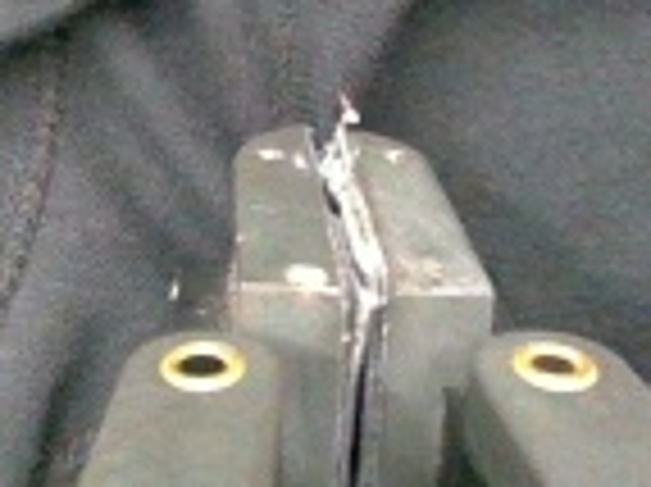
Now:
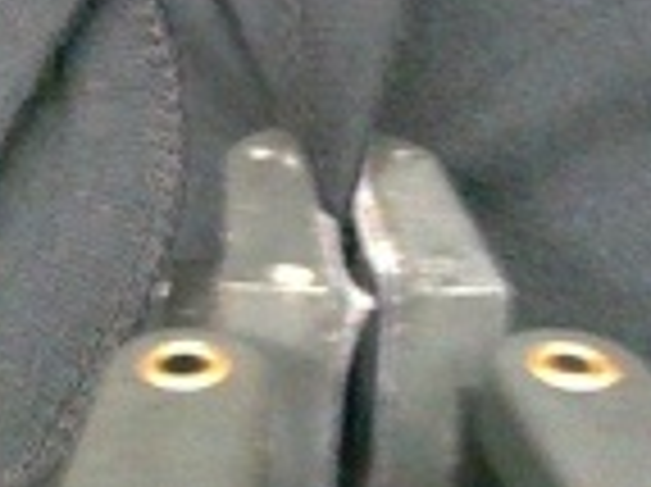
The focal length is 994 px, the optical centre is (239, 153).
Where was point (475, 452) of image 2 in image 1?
on the gripper
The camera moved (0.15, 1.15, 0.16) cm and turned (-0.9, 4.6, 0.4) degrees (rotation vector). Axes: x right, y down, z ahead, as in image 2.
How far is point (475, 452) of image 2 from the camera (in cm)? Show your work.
Same point in image 1: it moves with the camera, so can't triangulate
Depth by eye ≈ 7.5 cm
